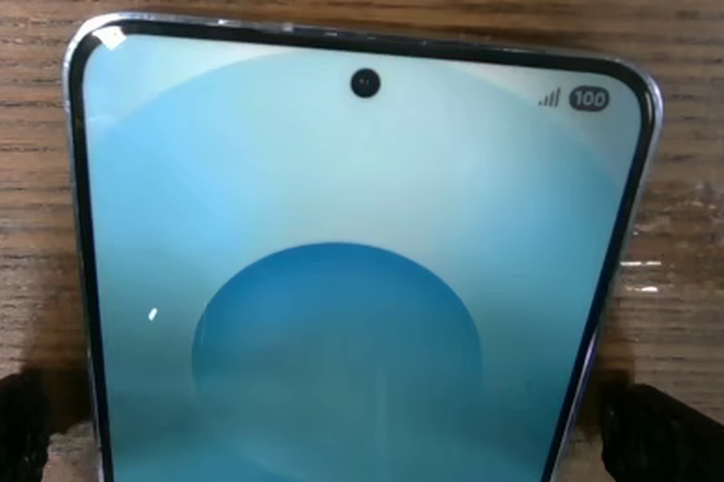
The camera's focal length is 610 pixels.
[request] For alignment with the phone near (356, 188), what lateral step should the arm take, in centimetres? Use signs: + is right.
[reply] 0.3
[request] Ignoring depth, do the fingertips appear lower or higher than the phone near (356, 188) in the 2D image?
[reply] lower
